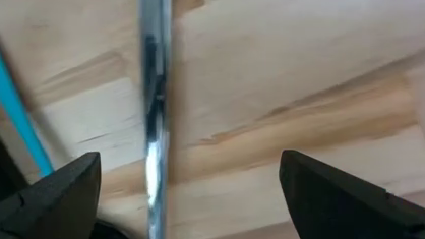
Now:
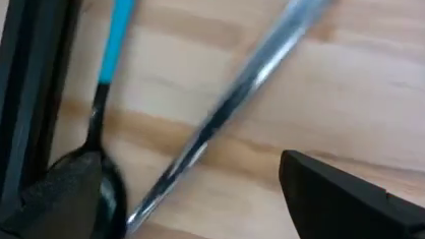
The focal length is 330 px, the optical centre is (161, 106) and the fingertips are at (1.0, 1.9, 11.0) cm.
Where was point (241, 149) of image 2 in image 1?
[200, 151]
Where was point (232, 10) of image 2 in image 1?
[97, 38]
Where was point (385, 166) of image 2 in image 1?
[344, 83]
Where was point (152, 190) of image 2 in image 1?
[148, 224]
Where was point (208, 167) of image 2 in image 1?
[183, 183]
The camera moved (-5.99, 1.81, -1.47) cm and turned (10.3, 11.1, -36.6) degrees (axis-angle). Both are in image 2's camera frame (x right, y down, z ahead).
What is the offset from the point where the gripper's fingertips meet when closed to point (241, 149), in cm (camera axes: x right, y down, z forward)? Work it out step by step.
In image 1: (200, 151)
Lens distortion: small
Corrected for the turn = (200, 151) rotated by (-10.3, -11.1, 36.6) degrees = (85, 205)
Parallax in x = 85 - 241 = -156 px
Pixels from centre = 85 - 161 = -76 px
Depth = (focal length × move right - pixels from centre × move ahead) / parallax = (330 × (-5.99) - (-76) × (-1.47)) / (-156) = (-1976.7 - 111.72) / (-156) = -2088.42 / (-156) = 13.4 cm
Right of the camera = (x - centre x) × depth / focal length = (241 - 161) × 13.4 / 330 = 3.2 cm
Down from the camera = (y - centre y) × depth / focal length = (149 - 106) × 13.4 / 330 = 1.7 cm
Offset = (right, down, depth) - fingertips = (3.2, 1.7, 13.4) - (1.0, 1.9, 11.0) = (2.2, -0.2, 2.4) cm
Between the fingers? no
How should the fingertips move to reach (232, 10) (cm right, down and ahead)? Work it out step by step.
In image 1: (97, 38)
Lens distortion: small
Corrected for the turn = (97, 38) rotated by (-10.3, -11.1, 36.6) degrees = (71, 48)
Parallax in x = 71 - 232 = -161 px
Pixels from centre = 71 - 161 = -90 px
Depth = (focal length × move right - pixels from centre × move ahead) / parallax = (330 × (-5.99) - (-90) × (-1.47)) / (-161) = (-1976.7 - 132.3) / (-161) = -2109 / (-161) = 13.1 cm
Right of the camera = (x - centre x) × depth / focal length = (232 - 161) × 13.1 / 330 = 2.8 cm
Down from the camera = (y - centre y) × depth / focal length = (10 - 106) × 13.1 / 330 = -3.8 cm
Offset = (right, down, depth) - fingertips = (2.8, -3.8, 13.1) - (1.0, 1.9, 11.0) = (1.8, -5.7, 2.1) cm
Between the fingers? no
